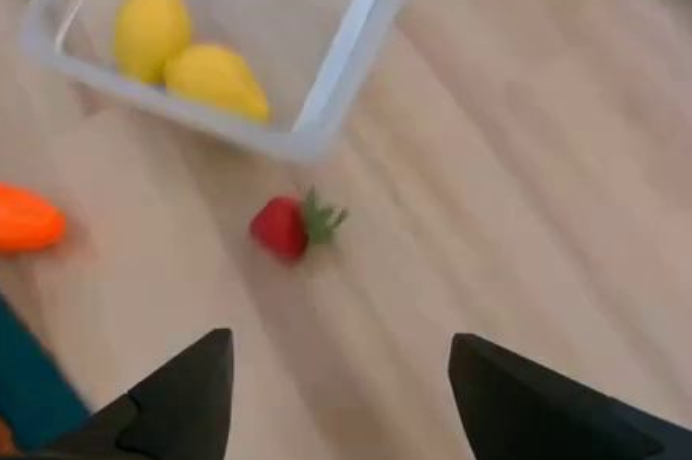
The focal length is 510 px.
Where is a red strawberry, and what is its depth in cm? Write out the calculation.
Pixel: (296, 224)
Opposite edges: (275, 254), (315, 194)
Span in pixels = √((315 − 275)² + (254 − 194)²) = 72 px
Actual span ≈ 3.5 cm
Distance = focal length × actual span ÷ span in pixels = 510 × 3.5 ÷ 72 = 24.8 cm
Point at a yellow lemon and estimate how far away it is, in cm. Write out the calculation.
Pixel: (209, 75)
Opposite edges: (169, 61), (261, 91)
Span in pixels = √((261 − 169)² + (91 − 61)²) = 97 px
Actual span ≈ 4.9 cm
Distance = focal length × actual span ÷ span in pixels = 510 × 4.9 ÷ 97 = 25.8 cm
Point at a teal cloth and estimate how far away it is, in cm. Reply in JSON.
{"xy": [3, 365], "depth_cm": 27.8}
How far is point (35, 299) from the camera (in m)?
0.287
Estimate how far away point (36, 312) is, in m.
0.285
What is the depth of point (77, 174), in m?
0.301
